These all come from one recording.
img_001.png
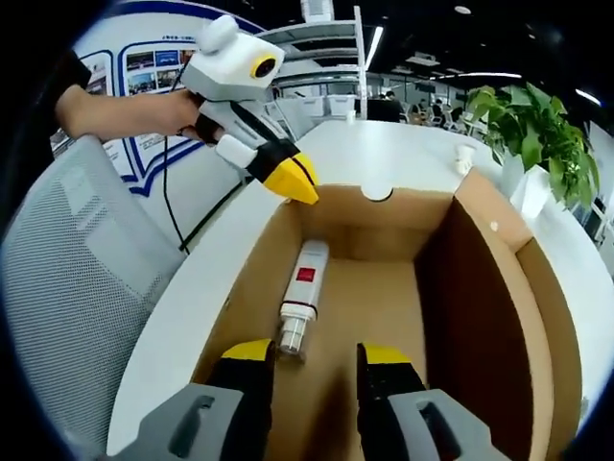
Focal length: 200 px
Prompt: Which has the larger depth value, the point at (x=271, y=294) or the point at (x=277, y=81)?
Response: point at (x=277, y=81)

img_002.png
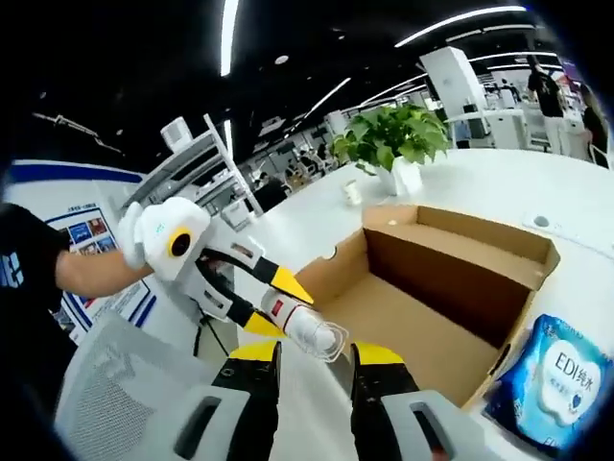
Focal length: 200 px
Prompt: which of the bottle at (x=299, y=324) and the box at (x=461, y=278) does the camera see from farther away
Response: box

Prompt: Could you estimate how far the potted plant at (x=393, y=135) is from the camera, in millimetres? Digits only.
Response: 485

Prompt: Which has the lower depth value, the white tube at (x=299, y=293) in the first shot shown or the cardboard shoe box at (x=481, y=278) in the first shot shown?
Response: cardboard shoe box

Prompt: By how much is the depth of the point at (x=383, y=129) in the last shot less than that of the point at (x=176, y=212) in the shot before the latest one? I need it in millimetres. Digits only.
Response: 879

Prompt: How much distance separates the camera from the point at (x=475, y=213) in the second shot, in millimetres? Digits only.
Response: 346

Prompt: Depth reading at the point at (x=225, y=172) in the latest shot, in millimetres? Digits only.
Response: 2888

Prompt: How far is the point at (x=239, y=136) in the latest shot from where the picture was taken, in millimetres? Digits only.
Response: 4554

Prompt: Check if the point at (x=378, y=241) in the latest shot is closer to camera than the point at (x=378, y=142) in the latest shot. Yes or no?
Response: Yes.

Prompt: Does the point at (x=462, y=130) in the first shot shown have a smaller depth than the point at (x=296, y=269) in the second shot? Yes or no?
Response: No.

